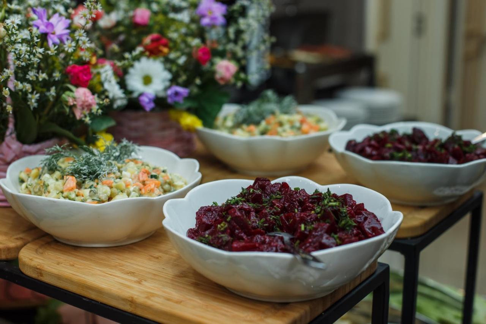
- Distance of the dill sprig at (89, 159) from the lens?
- about 1.14 m
- is the camera less than 0.4 m away from the white ceramic bowl at (277, 266)
- no
- Looking at this photo, what's the depth of the surface at (161, 100)?
- about 1.45 m
- Please compare the serving spoon at (299, 252) and the wooden serving board at (331, 177) and say which is nearer to the camera.
- the serving spoon
- In three-dimensional space, how far apart are the dill sprig at (89, 159) and the serving spoon at (299, 252)?
- about 0.37 m
